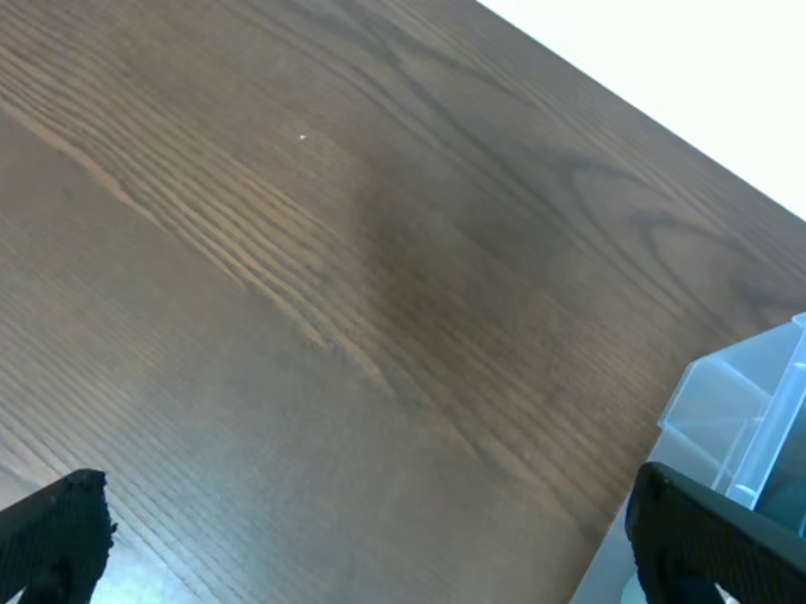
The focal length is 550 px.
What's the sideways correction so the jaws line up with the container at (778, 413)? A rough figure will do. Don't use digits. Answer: twenty-three centimetres to the right
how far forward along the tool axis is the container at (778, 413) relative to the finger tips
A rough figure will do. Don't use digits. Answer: sixteen centimetres
